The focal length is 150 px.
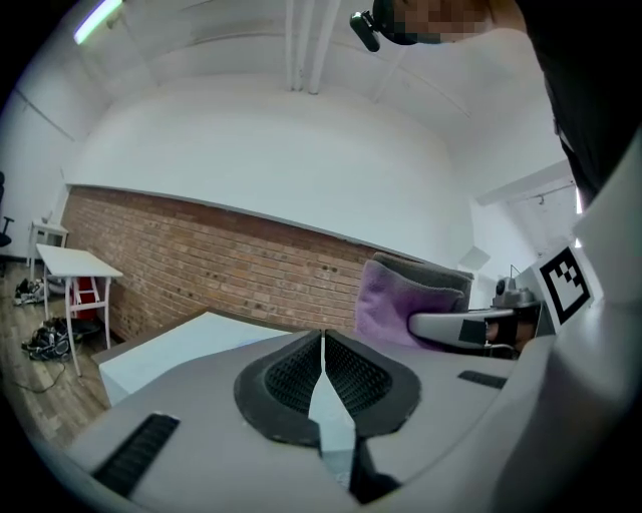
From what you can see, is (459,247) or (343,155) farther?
(459,247)

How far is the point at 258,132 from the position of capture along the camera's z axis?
2.923 ft

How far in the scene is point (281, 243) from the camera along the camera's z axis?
100.2cm

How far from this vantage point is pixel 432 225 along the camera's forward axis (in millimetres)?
1093

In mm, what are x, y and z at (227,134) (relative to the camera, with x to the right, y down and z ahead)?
(-705, -909, 845)

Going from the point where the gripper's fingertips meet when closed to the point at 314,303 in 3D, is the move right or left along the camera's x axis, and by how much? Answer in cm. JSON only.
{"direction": "left", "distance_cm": 5.4}

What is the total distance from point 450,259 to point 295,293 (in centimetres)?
136.9

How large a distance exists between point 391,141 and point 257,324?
175.9cm

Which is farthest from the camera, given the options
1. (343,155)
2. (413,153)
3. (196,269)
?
(413,153)

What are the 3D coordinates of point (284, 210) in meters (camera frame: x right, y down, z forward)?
(-0.224, -0.271, 0.886)

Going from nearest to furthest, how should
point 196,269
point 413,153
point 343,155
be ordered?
point 196,269, point 343,155, point 413,153

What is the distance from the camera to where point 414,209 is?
1.066 meters

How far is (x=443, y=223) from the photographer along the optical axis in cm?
112.1

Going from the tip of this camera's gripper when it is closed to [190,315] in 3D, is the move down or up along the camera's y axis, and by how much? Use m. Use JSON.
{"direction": "down", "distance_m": 0.263}

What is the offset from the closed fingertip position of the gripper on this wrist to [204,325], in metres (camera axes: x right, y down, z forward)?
(-0.580, 0.289, 0.482)

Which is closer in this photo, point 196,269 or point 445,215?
point 196,269

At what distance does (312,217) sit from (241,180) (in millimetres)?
525

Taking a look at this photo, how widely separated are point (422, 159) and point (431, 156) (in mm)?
186

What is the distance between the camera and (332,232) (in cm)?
94.8

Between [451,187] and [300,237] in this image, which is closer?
[300,237]

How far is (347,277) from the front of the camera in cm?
106.9

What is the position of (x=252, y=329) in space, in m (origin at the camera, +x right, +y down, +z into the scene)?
(-0.376, 0.405, 0.737)

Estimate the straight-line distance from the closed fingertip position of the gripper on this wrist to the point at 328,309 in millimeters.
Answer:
960

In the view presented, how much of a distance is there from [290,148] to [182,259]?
109.2 centimetres

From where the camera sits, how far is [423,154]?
113.5 cm

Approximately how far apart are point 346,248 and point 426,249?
2.162 feet

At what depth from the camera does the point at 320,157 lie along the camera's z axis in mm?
957
